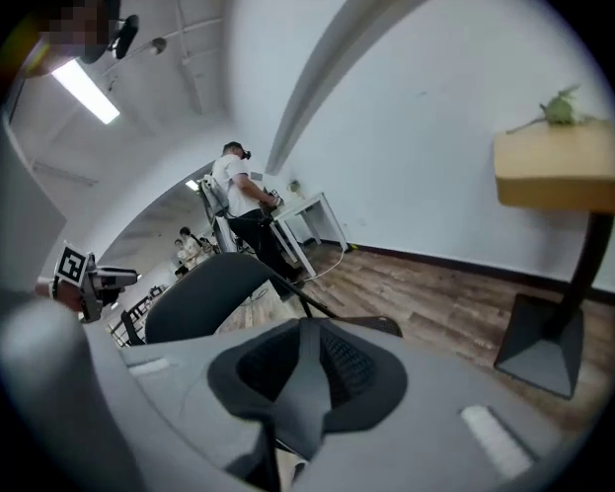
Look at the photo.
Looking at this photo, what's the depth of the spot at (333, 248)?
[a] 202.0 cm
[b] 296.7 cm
a

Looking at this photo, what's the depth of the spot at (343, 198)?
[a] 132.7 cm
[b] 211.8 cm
a

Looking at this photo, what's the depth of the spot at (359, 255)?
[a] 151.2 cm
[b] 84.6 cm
a

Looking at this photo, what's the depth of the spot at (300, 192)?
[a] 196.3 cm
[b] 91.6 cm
a

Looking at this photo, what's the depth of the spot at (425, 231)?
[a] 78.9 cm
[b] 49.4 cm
a

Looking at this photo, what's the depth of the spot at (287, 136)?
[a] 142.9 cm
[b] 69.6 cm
a

